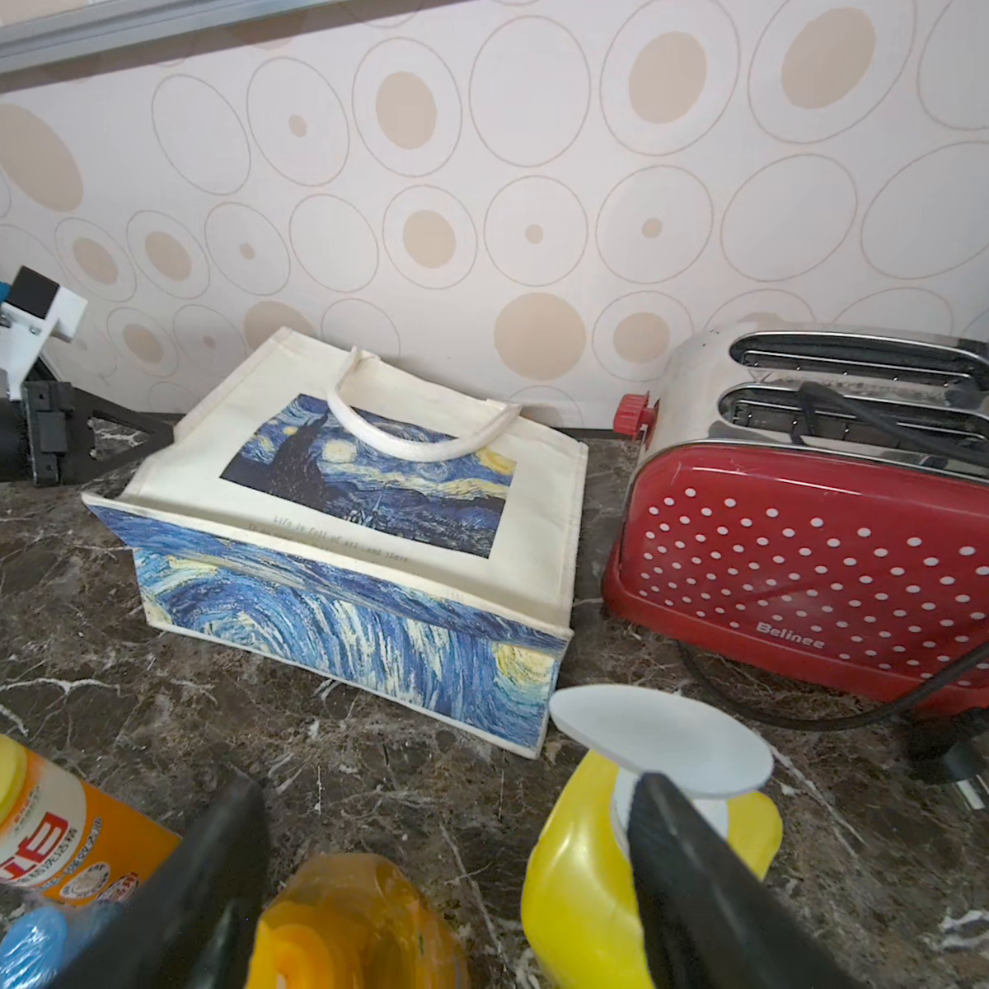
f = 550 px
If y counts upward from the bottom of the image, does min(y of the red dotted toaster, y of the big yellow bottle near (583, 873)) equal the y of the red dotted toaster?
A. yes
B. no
B. no
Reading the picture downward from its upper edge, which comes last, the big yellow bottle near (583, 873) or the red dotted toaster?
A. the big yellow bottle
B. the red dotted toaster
A. the big yellow bottle
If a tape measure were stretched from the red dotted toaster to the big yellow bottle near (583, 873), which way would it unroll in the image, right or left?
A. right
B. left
B. left
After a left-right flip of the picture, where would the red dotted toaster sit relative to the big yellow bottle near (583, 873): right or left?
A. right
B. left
B. left
